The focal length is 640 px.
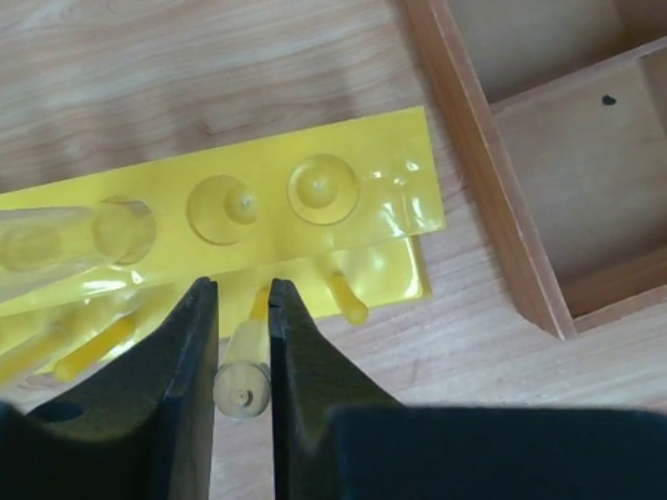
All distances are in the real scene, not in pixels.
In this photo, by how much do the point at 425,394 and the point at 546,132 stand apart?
12.7 cm

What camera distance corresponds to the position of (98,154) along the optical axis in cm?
27.8

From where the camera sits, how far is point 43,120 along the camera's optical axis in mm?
276

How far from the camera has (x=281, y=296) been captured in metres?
0.131

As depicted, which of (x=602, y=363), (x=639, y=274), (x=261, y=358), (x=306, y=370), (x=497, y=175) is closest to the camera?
(x=306, y=370)

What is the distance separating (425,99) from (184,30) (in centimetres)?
11.2

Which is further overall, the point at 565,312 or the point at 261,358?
the point at 565,312

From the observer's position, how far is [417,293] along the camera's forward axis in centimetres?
27.9

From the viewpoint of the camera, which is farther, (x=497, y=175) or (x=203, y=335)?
(x=497, y=175)

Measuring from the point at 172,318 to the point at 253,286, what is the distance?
10.7 centimetres

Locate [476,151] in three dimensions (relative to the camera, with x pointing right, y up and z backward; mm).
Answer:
(55, 39, -252)

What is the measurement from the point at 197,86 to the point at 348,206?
122mm

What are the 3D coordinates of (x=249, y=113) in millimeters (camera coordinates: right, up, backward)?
(-38, 61, -279)

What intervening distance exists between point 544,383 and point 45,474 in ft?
0.926

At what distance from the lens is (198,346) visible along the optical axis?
101 millimetres

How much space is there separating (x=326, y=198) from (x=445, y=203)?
0.351 ft

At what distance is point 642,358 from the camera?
29.7cm

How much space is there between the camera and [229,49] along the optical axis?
27.7 cm

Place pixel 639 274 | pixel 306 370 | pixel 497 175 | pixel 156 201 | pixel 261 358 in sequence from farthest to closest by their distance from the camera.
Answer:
pixel 639 274 → pixel 497 175 → pixel 156 201 → pixel 261 358 → pixel 306 370

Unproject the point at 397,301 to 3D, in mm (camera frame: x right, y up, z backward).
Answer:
(26, -21, -277)

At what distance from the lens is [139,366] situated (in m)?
0.090

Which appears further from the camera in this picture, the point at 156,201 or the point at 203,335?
the point at 156,201

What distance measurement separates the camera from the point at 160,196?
0.192 m
